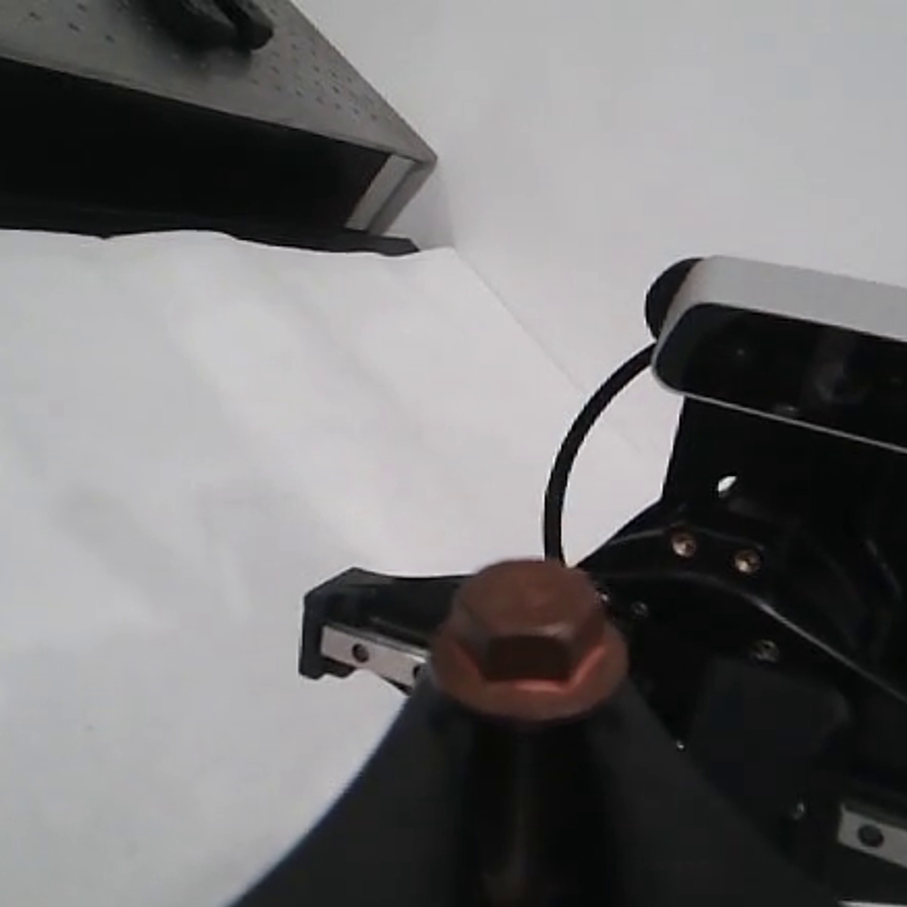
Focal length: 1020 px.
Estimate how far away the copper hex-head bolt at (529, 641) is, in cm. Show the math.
Actual size ≈ 1.9 cm
Endpoints: (433, 641), (624, 641)
Size in pixels = 624 − 433 = 191 px
Distance from the camera = focal length × actual size ÷ size in pixels = 1020 × 1.9 ÷ 191 = 10.1 cm
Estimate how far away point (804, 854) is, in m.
0.167
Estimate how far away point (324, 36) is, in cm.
87.2
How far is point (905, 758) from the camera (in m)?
0.174
